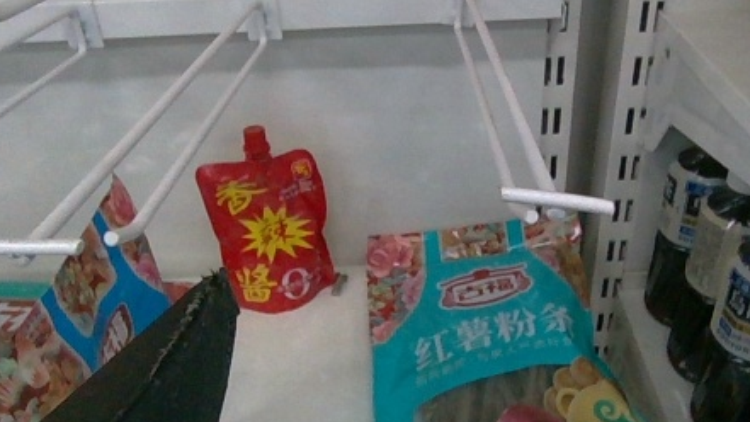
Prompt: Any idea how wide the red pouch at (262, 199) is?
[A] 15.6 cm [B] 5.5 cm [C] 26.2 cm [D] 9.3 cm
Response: [D]

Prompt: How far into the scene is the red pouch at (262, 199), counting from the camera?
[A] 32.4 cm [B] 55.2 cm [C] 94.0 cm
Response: [B]

